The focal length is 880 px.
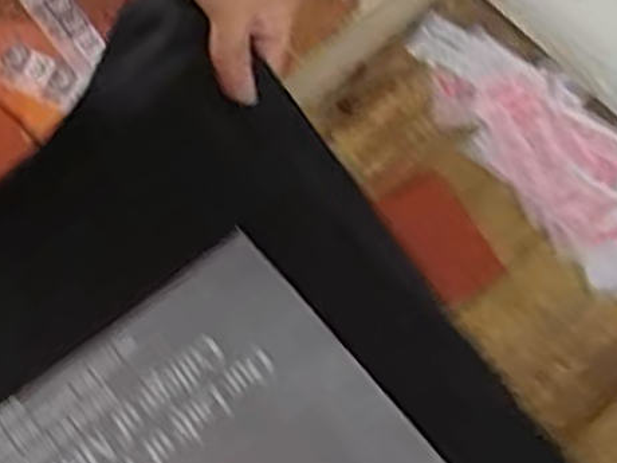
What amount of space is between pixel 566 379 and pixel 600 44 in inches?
11.47

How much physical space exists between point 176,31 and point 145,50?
0.022 m

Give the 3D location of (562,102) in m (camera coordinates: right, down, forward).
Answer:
(0.164, -0.088, 0.673)

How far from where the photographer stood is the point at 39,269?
0.479 meters

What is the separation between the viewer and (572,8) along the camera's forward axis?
0.786m

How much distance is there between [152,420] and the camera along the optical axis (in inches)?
16.38

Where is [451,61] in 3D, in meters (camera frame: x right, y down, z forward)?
(0.092, -0.119, 0.670)

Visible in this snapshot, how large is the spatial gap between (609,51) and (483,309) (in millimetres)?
266

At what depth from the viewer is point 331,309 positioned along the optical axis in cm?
45.2

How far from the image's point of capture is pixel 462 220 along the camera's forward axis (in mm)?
640

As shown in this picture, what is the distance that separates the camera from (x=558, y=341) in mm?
630

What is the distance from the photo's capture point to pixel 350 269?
18.63 inches

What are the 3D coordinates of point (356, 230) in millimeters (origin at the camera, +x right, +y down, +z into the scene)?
(21, 0, 500)

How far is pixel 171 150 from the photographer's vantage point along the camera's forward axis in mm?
478

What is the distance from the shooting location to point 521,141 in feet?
2.170

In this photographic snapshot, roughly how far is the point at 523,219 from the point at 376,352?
0.229 m
